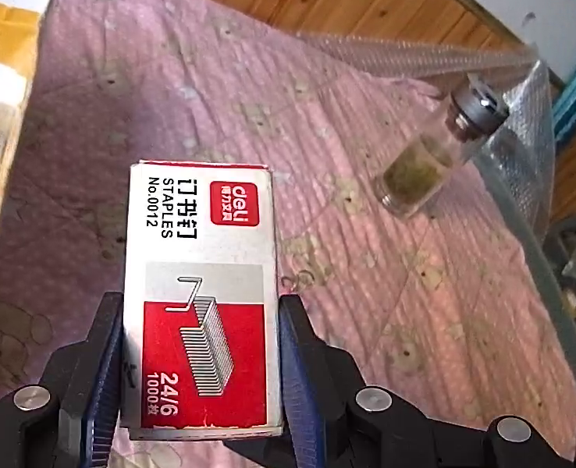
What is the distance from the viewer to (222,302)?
0.112 meters

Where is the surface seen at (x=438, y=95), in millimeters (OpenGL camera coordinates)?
(307, 265, -903)

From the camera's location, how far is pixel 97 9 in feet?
1.593

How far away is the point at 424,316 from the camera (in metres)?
0.493

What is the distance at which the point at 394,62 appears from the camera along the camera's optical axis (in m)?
0.828

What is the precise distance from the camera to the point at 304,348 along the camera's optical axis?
0.100 m

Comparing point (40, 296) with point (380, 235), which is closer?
point (40, 296)

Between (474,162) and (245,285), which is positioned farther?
(474,162)

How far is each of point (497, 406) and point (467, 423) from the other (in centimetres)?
7.1

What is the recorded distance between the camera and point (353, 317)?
1.408 ft

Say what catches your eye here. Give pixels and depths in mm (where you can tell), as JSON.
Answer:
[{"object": "pink quilt", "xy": [362, 212], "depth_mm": 534}, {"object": "white cardboard box", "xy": [5, 165]}]

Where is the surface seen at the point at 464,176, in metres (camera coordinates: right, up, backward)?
(0.313, 0.092, -0.803)

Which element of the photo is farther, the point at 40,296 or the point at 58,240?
the point at 58,240

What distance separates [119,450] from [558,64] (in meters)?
1.141

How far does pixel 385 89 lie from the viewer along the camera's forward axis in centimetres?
82.1

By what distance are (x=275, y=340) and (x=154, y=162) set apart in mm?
55

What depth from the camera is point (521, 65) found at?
34.89 inches

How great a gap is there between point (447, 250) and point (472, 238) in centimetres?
9.3
